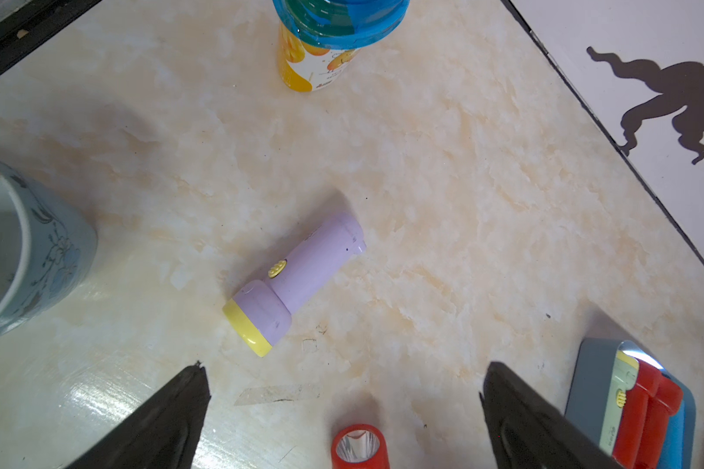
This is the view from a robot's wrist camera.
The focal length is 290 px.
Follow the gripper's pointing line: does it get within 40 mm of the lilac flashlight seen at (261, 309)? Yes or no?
no
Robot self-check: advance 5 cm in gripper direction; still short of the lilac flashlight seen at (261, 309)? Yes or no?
yes
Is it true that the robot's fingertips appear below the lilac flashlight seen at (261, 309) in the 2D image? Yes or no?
yes
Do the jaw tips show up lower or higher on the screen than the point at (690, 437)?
higher
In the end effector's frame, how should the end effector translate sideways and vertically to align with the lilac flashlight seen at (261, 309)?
54 mm to the left and 54 mm down
